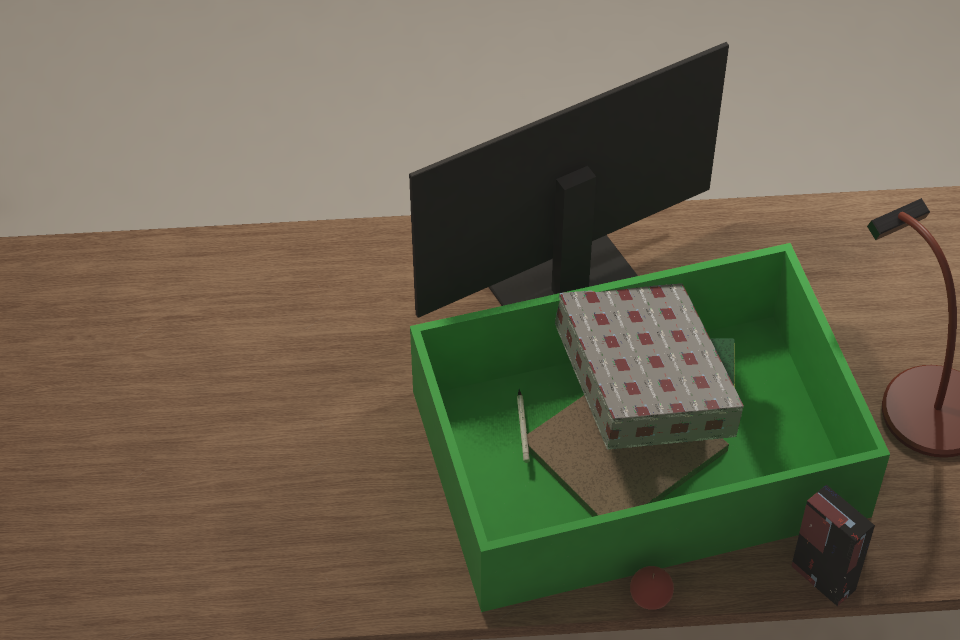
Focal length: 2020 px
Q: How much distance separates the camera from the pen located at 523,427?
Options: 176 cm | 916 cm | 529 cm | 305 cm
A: 305 cm
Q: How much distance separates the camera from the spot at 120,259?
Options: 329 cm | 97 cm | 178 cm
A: 329 cm
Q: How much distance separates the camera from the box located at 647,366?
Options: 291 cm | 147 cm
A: 291 cm
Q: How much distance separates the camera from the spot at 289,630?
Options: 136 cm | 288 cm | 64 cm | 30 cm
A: 288 cm
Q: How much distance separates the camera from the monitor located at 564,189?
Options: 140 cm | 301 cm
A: 301 cm
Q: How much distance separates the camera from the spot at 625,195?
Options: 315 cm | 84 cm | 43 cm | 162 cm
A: 315 cm
